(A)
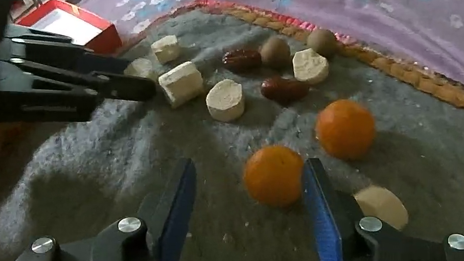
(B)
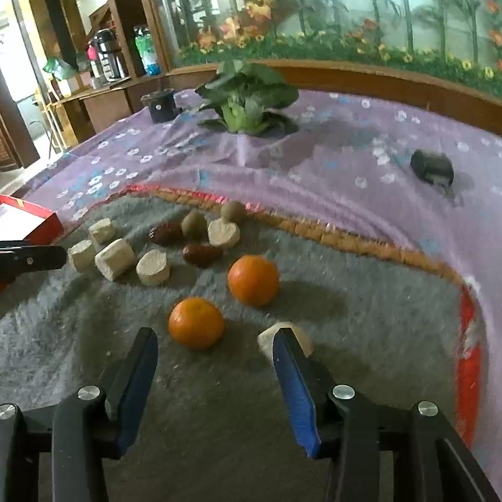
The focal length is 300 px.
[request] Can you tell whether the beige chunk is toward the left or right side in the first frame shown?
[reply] right
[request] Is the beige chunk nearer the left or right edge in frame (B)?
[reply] left
